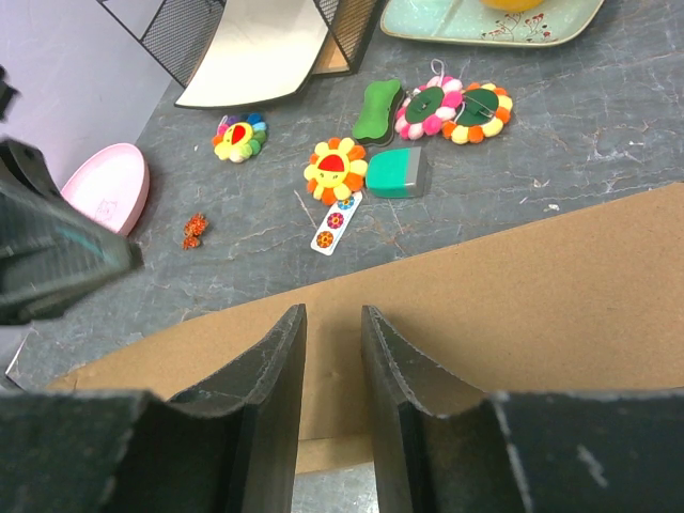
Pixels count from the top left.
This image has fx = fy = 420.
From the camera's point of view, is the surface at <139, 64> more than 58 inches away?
No.
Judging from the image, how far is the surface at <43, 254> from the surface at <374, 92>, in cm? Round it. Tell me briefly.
The surface at <374, 92> lies at a distance from the surface at <43, 254> of about 34 centimeters.
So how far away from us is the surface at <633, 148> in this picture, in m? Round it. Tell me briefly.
The depth of the surface at <633, 148> is 0.31 meters.
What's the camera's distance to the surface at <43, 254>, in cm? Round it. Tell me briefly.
The camera is separated from the surface at <43, 254> by 19 centimeters.
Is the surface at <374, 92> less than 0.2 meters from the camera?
No.
